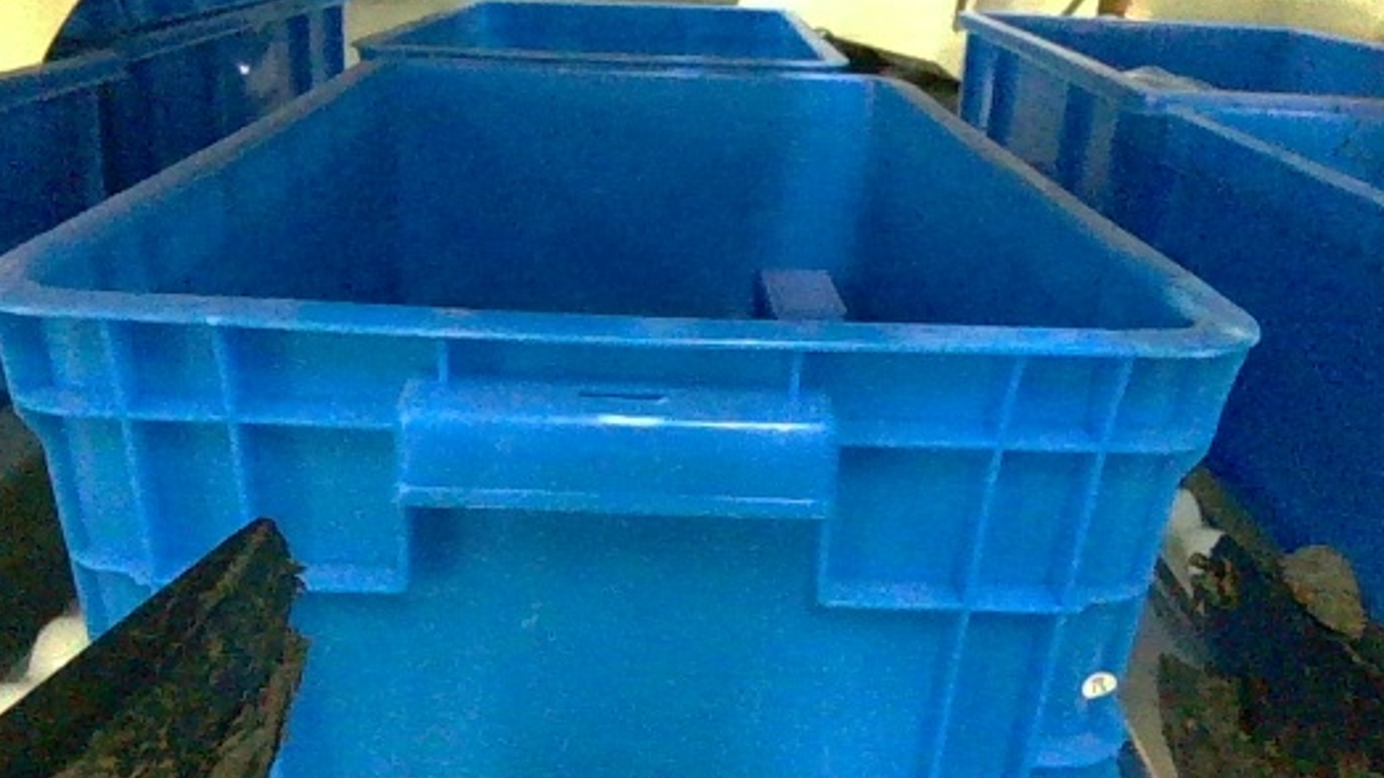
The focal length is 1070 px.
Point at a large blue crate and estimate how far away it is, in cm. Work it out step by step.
Pixel: (689, 533)
Edges: (34, 425), (1195, 461)
Span in the image = √((1195 - 34)² + (461 - 425)²) = 1162 px
Real span ≈ 29.1 cm
Distance from the camera = focal length × real span / span in the image = 1070 × 29.1 / 1162 = 26.8 cm
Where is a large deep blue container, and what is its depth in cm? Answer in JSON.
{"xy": [1337, 220], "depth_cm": 43.3}
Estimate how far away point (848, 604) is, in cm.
27.5
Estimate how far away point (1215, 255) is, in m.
0.537
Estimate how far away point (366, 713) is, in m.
0.296
